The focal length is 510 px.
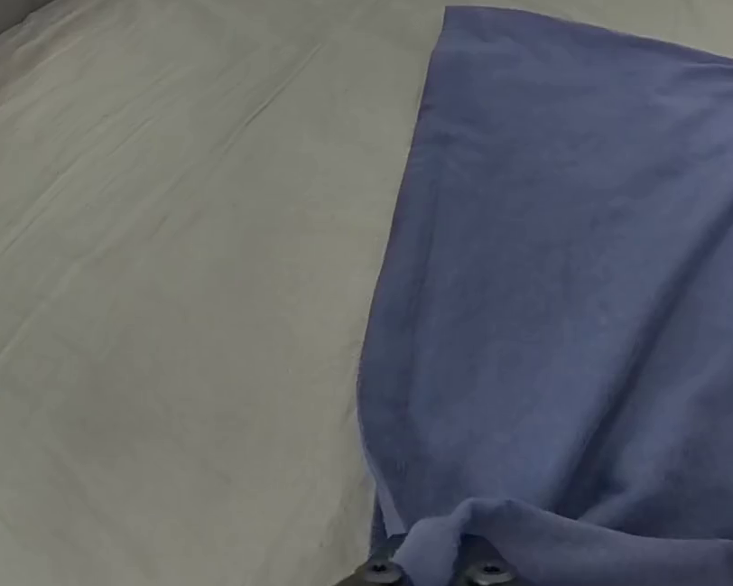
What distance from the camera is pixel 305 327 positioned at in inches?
8.23

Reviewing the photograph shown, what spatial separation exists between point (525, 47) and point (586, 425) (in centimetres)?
29.1

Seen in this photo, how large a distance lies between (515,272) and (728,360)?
4.01 inches

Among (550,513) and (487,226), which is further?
(487,226)

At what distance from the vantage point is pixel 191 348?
207 mm

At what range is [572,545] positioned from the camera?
0.440ft

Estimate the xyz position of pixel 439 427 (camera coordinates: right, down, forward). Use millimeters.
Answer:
(25, 48, 175)

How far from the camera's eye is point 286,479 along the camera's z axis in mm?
171

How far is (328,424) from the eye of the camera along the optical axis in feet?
0.597

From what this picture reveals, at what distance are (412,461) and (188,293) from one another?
126 mm

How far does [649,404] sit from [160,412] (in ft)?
0.622

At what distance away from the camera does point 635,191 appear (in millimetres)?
244

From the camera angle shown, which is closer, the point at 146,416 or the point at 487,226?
the point at 146,416

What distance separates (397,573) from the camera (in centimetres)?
8.7

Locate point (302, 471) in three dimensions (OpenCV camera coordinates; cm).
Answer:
(-2.3, 6.2, 17.2)

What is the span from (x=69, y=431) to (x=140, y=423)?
3.5 cm

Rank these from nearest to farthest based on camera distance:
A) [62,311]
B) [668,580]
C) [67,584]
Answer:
[668,580] < [67,584] < [62,311]

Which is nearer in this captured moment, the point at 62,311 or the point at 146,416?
the point at 146,416

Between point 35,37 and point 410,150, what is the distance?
545mm

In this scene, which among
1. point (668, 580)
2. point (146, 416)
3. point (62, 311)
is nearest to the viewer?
point (668, 580)

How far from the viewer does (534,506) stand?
15.1 cm

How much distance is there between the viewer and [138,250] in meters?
0.246

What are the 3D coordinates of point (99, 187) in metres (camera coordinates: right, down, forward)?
(-0.163, -0.065, 0.284)
